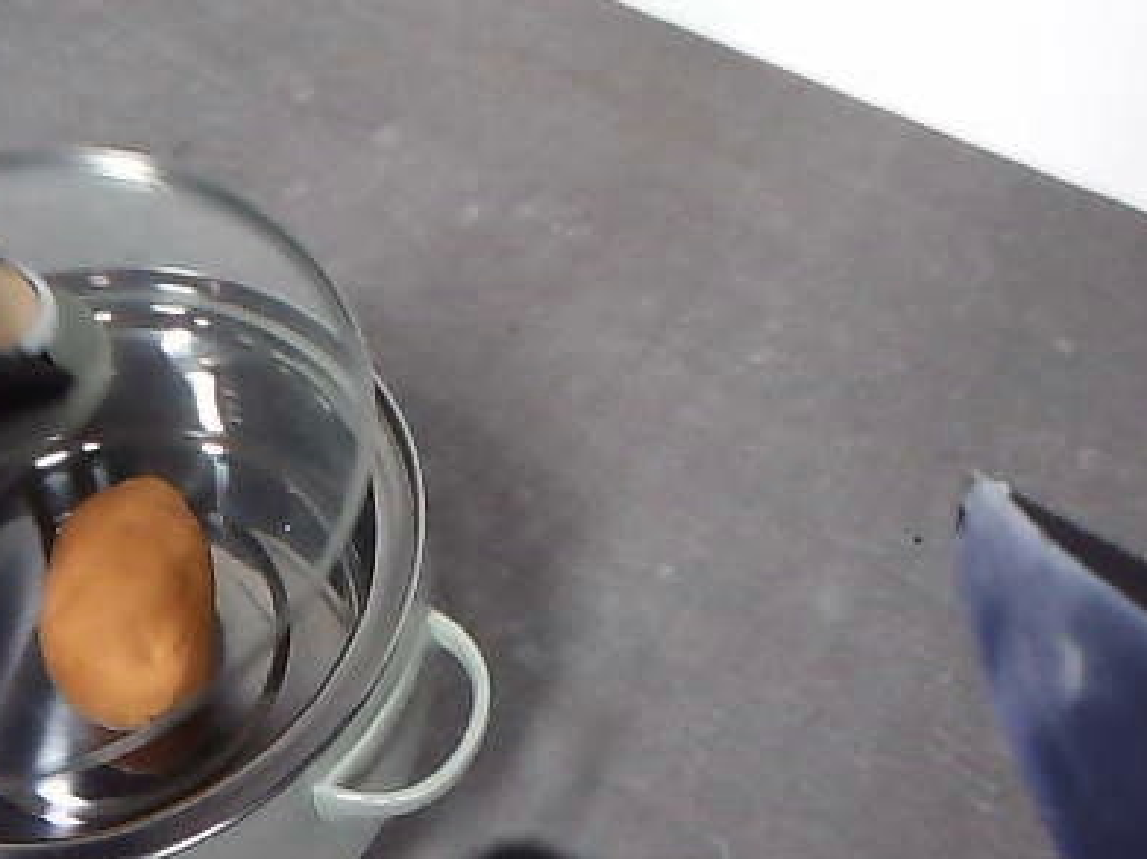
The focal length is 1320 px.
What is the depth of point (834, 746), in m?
0.56
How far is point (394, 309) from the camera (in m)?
0.71
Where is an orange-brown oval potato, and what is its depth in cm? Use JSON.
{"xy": [130, 602], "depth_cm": 47.2}
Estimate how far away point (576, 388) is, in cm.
67.8
